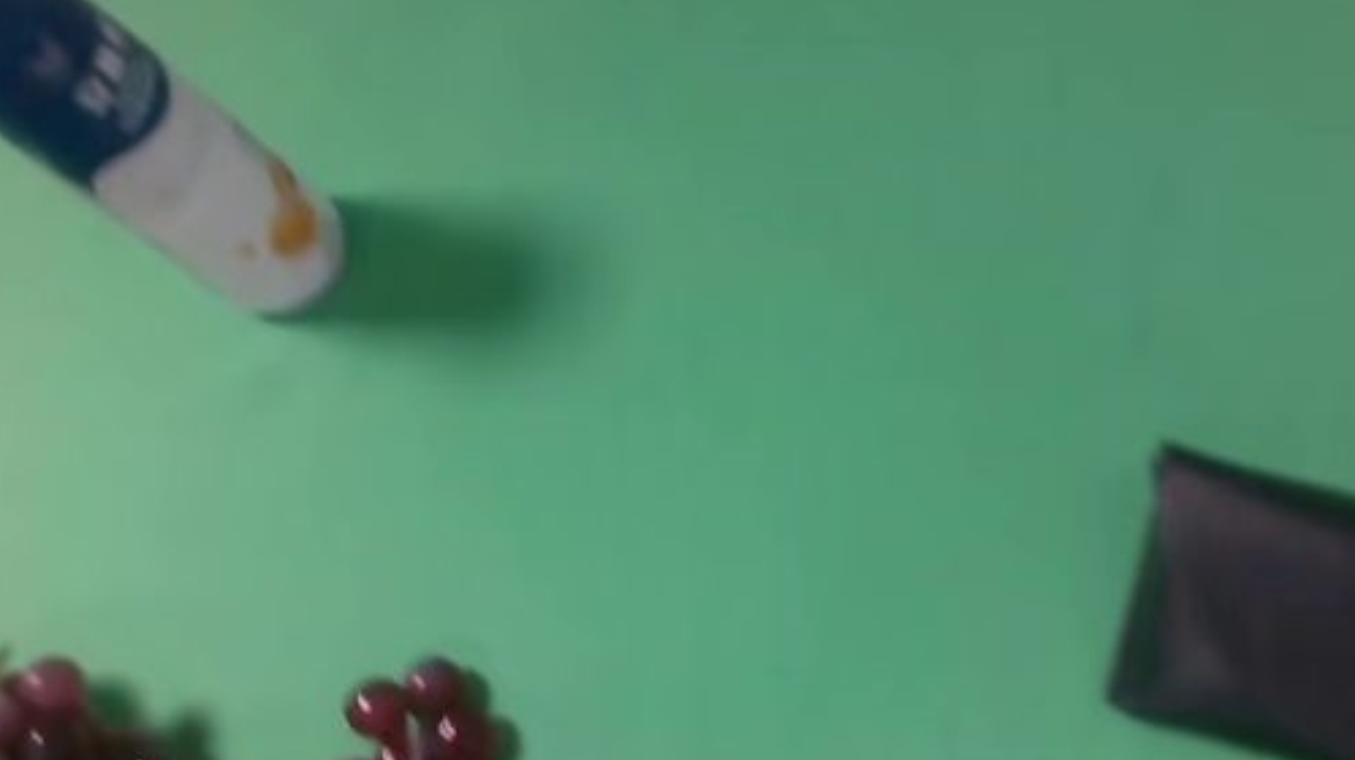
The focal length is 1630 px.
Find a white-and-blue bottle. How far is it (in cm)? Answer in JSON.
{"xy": [20, 50], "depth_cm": 44.7}
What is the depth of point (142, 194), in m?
0.50
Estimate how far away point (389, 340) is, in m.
0.56
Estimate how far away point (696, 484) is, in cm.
50.1
